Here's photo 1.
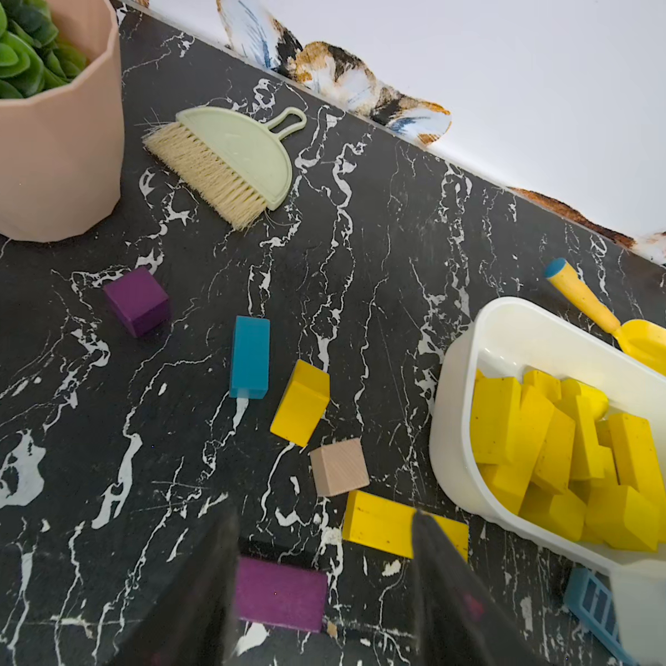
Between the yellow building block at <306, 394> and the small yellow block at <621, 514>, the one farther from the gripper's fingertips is the small yellow block.
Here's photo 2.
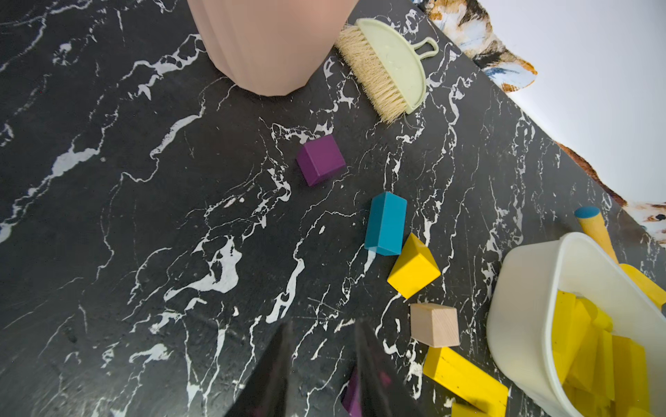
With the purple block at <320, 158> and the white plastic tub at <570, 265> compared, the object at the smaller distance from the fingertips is the purple block.
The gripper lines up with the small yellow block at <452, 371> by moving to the right.
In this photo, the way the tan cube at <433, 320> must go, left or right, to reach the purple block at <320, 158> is left.
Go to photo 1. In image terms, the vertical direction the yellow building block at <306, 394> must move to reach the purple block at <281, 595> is down.
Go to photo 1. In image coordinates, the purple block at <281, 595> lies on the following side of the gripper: left.
